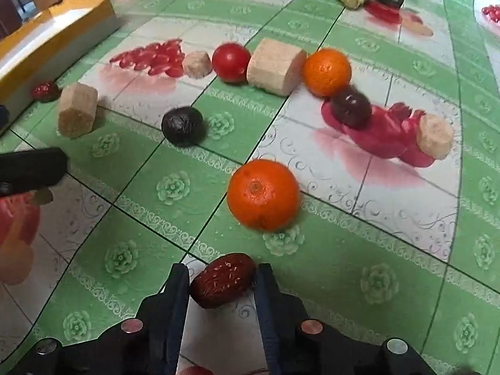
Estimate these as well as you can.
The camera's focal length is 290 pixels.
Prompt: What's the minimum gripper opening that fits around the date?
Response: 2.0 centimetres

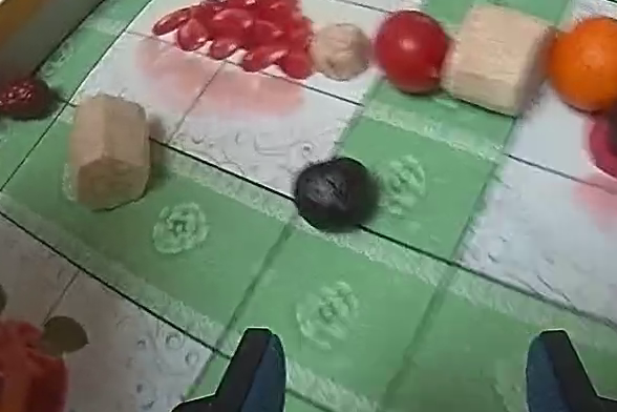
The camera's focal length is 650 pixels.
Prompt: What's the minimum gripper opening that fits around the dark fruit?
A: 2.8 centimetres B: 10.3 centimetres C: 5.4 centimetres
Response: A: 2.8 centimetres

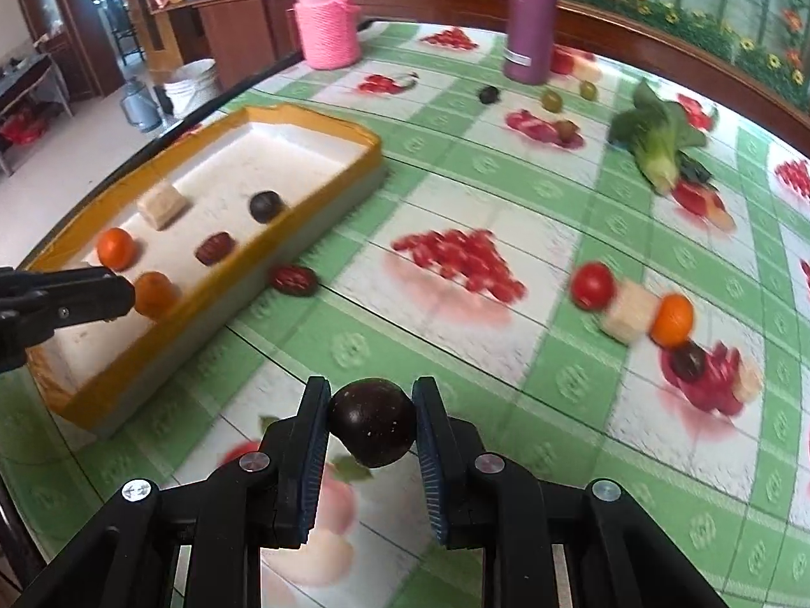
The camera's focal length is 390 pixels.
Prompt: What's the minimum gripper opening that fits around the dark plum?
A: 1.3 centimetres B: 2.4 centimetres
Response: B: 2.4 centimetres

